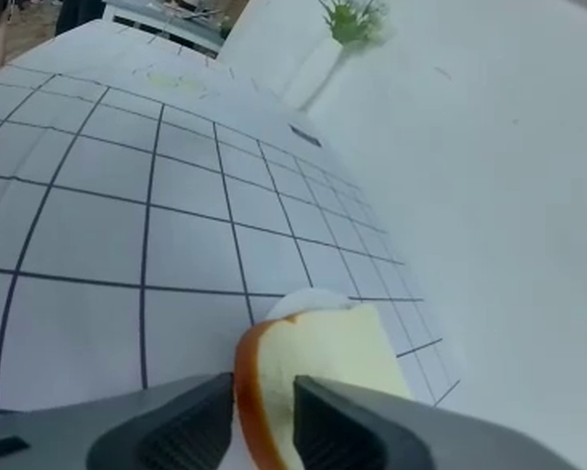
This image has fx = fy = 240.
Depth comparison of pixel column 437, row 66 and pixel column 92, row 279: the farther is pixel column 437, row 66.
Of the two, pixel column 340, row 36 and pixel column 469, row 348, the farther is pixel column 340, row 36.
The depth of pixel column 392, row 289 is 32.4 centimetres.
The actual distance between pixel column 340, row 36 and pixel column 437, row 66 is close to 26.5 centimetres.
